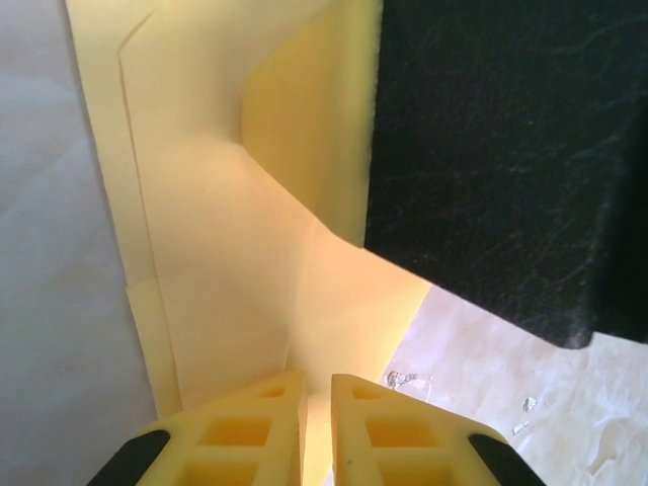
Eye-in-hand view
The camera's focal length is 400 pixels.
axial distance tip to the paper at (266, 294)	9 mm.
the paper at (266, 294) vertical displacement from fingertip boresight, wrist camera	21 mm up.
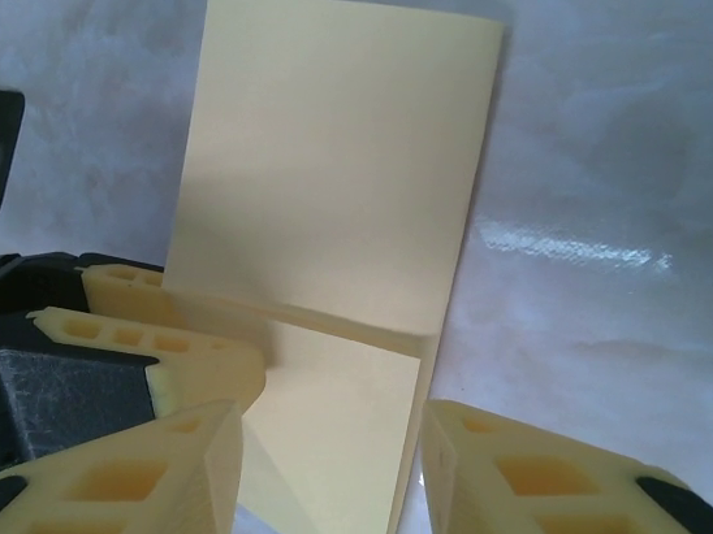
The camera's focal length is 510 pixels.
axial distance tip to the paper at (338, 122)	82 mm.
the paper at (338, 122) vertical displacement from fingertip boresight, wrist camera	35 mm up.
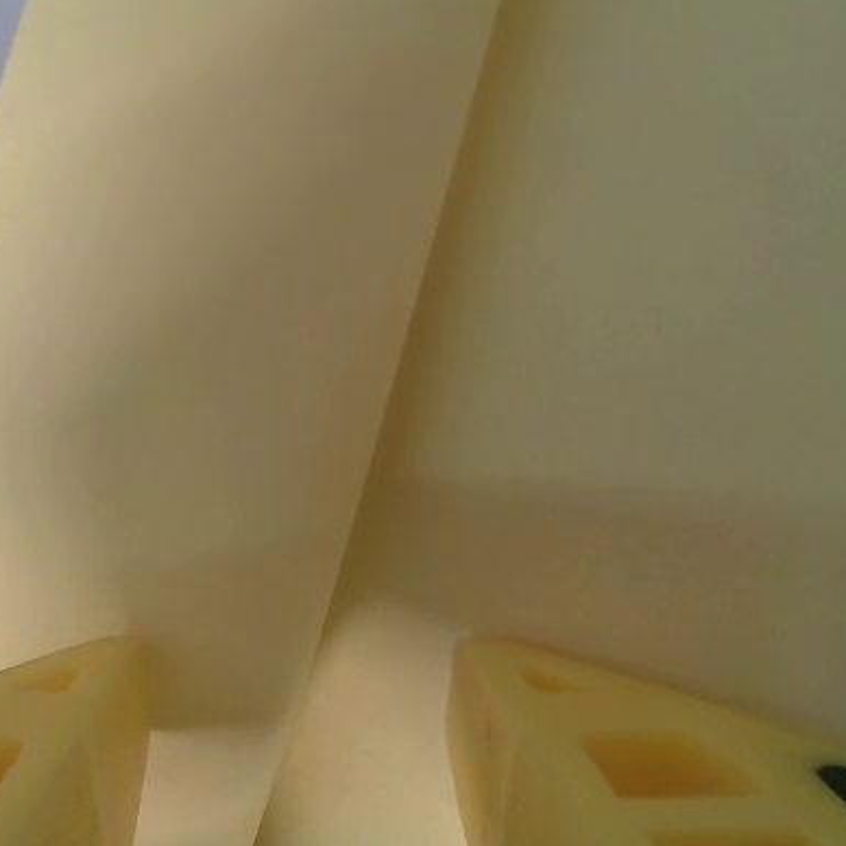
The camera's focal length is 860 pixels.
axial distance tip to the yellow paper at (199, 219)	24 mm.
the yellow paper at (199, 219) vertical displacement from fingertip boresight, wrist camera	44 mm up.
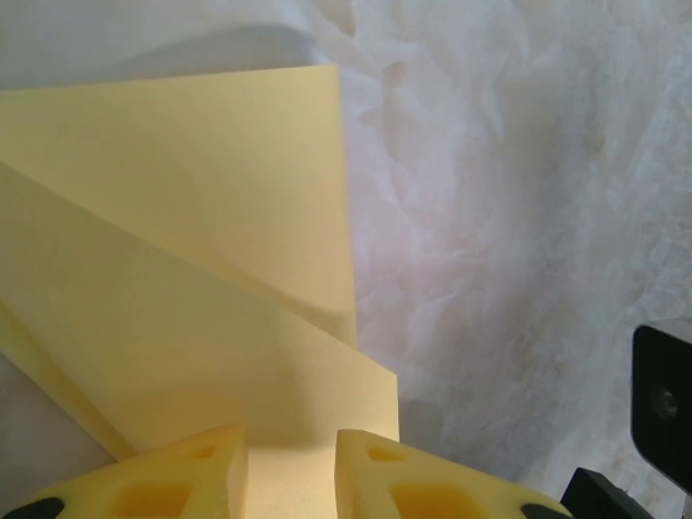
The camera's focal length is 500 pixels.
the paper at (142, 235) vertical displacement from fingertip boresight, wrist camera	42 mm up.
